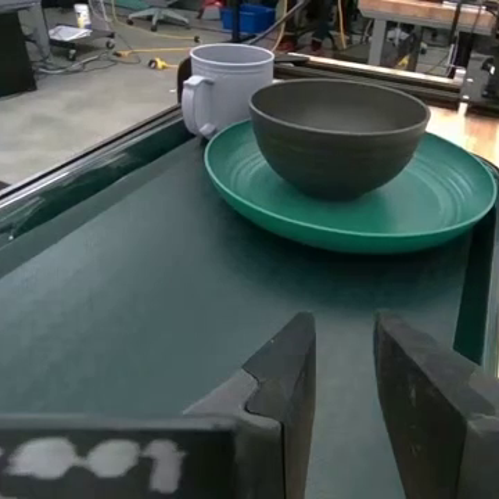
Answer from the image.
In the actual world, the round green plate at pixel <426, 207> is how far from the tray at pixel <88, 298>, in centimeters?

28

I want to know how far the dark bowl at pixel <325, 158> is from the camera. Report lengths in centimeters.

33

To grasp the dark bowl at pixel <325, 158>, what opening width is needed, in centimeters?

12

